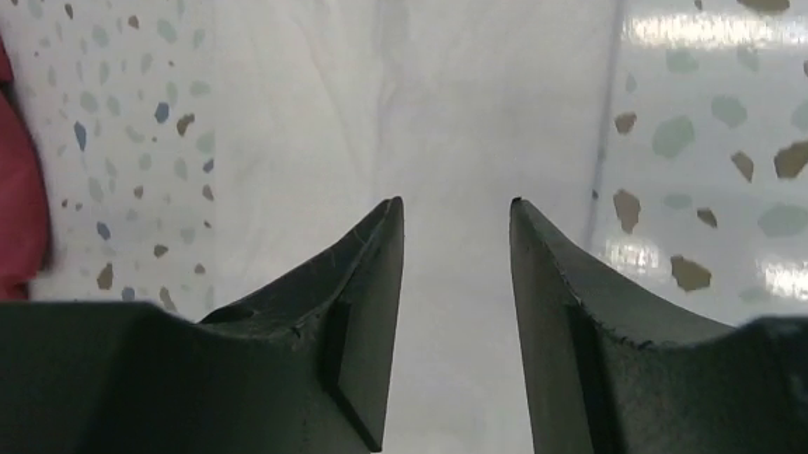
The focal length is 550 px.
Which way is the white fabric at 415,30 from the fingertips, left or right, and how far?

The lateral offset of the white fabric at 415,30 from the gripper fingertips is 2.2 centimetres to the left.

Estimate how far from the lens the white fabric at 415,30 is.

Along the camera's viewing axis, the white fabric at 415,30 is 29.4 centimetres out.

